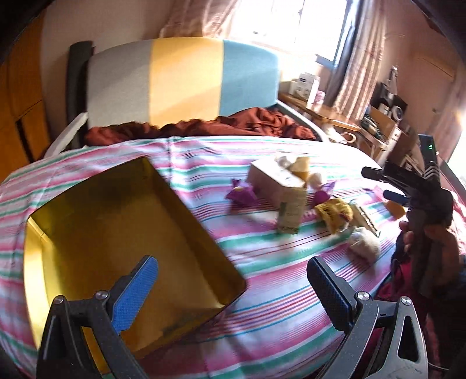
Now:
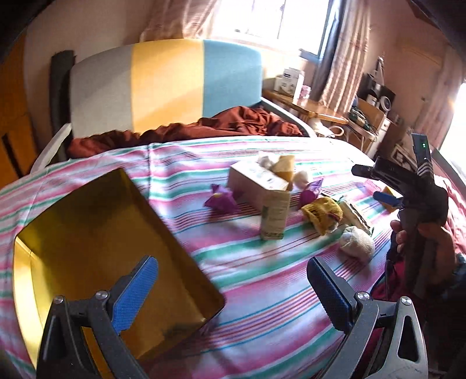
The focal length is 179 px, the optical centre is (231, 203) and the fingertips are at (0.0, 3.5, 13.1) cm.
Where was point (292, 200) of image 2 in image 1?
[307, 199]
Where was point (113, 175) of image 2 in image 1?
[134, 164]
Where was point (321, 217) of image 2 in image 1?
[333, 216]
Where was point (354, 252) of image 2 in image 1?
[362, 252]
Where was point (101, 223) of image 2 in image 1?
[119, 209]
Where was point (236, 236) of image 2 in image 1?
[254, 228]
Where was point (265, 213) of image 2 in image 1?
[283, 208]
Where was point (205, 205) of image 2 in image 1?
[226, 198]
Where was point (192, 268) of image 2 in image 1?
[214, 255]
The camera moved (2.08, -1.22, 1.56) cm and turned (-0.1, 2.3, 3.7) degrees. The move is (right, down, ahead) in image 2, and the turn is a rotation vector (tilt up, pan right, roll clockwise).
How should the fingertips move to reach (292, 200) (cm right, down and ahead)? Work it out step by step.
Match in image 1: (307, 199)
Lens distortion: small
Without the rotation = (307, 199) rotated by (0.1, -2.3, -3.7) degrees = (298, 194)
Parallax in x = 298 − 292 = 6 px, too small to triangulate
Depth by eye ≈ 35.9 cm
Right of the camera ≈ 12.8 cm
Down from the camera ≈ -0.8 cm
Offset = (right, down, depth) − fingertips = (12.8, -0.8, 35.9) − (0.0, 3.5, 13.1) = (12.8, -4.3, 22.8) cm
Between the fingers? no
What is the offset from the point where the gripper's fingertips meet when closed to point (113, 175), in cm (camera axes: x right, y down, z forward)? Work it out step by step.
Match in image 1: (134, 164)
Lens distortion: too large to triangulate
Depth by eye ≈ 26.2 cm
Right of the camera ≈ -20.8 cm
Down from the camera ≈ -4.9 cm
Offset = (right, down, depth) − fingertips = (-20.8, -4.9, 26.2) − (0.0, 3.5, 13.1) = (-20.8, -8.4, 13.1) cm
Between the fingers? no
